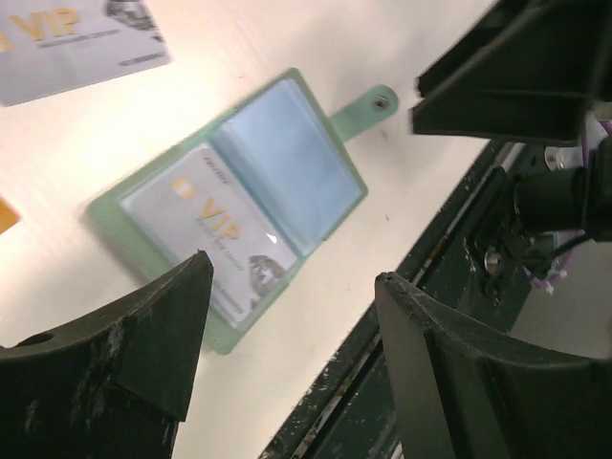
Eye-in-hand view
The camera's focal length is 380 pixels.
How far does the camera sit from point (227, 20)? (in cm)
I'd estimate 22.9 cm.
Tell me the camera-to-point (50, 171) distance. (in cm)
Close to 17.4 cm.
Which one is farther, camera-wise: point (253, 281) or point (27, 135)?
Point (253, 281) is the more distant one.
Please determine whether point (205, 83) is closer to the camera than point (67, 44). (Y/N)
N
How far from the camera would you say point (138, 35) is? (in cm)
Around 19.9 cm.
